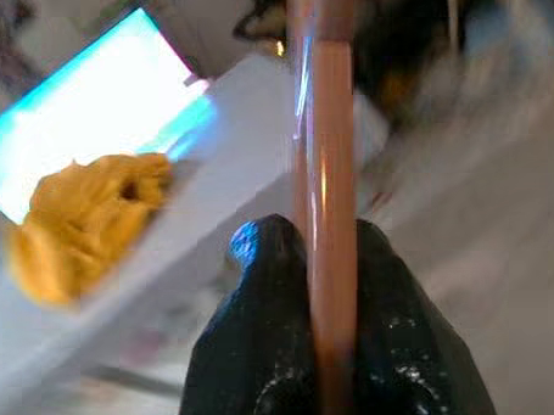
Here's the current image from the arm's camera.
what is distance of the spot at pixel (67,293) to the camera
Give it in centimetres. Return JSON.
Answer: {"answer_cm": 49.3}
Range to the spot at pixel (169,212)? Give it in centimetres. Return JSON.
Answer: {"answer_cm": 54.0}
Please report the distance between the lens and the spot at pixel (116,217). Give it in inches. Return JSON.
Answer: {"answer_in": 20.9}
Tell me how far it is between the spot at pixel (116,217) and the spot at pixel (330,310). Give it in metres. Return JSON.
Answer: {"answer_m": 0.499}
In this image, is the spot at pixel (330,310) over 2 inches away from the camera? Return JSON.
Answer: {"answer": true}
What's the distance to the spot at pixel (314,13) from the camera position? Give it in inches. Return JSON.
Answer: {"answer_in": 2.9}
